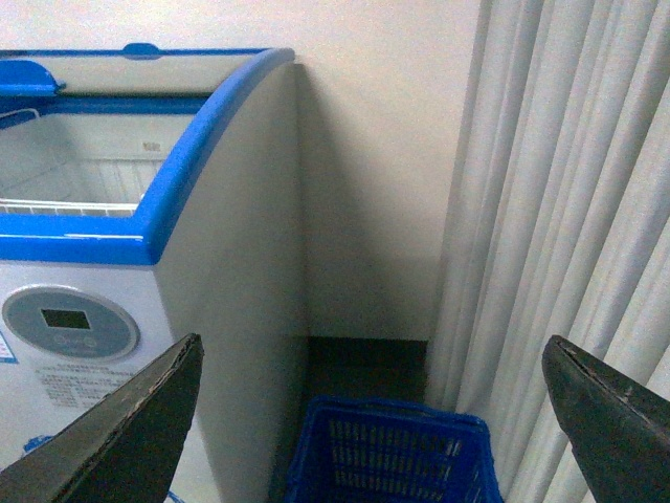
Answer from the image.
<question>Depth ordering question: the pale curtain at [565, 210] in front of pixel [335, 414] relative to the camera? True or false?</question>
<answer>true</answer>
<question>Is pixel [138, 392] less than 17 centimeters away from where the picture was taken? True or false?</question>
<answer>true</answer>
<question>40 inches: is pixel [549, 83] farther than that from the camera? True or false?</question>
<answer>false</answer>
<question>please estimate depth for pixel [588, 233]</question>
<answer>38.6 centimeters</answer>
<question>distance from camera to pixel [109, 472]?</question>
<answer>6.6 centimeters</answer>
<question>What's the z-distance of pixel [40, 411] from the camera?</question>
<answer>40.2 centimeters</answer>
